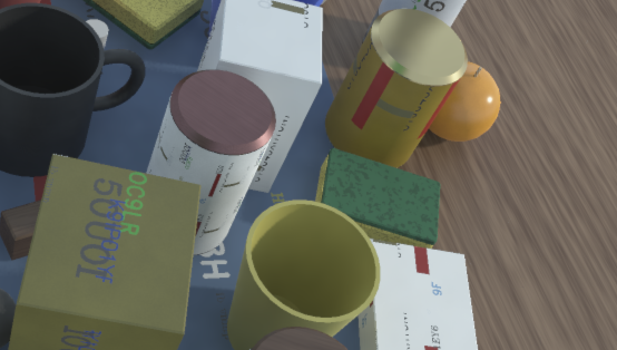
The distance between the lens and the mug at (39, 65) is 68 cm.
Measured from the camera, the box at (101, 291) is 41 cm away.
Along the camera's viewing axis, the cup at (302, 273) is 64 cm out.
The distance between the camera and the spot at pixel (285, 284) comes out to 65 cm.
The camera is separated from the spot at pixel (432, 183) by 73 cm.
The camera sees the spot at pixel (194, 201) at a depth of 45 cm.
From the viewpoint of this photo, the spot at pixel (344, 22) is 85 cm away.
